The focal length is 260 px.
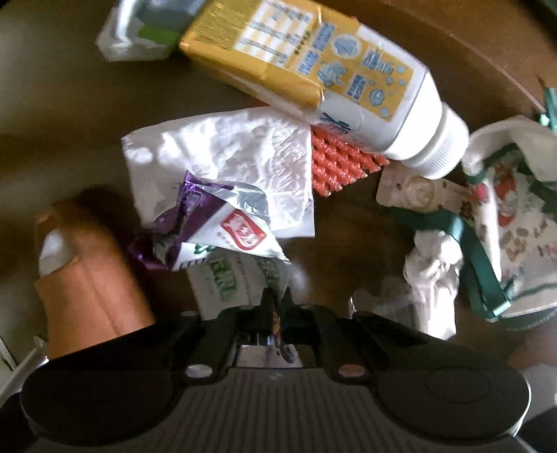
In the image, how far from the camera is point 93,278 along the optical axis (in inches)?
5.97

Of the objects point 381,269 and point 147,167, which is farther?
point 381,269

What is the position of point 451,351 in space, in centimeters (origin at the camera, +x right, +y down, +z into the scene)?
(5.4, 3.7, 6.0)

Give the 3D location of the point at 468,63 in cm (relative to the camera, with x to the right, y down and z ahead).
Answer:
(13.0, -11.3, 10.9)

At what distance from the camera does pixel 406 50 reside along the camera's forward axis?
4.48 inches

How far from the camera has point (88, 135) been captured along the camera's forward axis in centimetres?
14.3

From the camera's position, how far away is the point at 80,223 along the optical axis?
0.148m

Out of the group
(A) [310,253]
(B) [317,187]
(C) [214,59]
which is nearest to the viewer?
(C) [214,59]

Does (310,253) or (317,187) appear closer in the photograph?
(317,187)

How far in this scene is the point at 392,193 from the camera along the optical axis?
14.3cm

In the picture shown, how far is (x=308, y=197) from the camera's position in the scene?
0.136 metres

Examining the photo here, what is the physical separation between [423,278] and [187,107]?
172mm

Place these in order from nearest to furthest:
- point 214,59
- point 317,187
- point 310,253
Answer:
1. point 214,59
2. point 317,187
3. point 310,253

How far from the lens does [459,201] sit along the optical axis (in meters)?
0.132

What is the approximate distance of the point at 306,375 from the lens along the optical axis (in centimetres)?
6.0

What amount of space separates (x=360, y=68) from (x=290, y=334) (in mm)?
100

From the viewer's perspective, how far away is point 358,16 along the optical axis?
109 mm

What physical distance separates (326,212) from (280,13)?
11.4 centimetres

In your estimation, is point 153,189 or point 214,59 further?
point 153,189

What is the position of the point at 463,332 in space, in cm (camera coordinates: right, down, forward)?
(18.8, 10.0, 19.4)

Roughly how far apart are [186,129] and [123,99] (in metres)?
0.062

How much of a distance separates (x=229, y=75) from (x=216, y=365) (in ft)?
0.346

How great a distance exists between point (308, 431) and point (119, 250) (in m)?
0.187
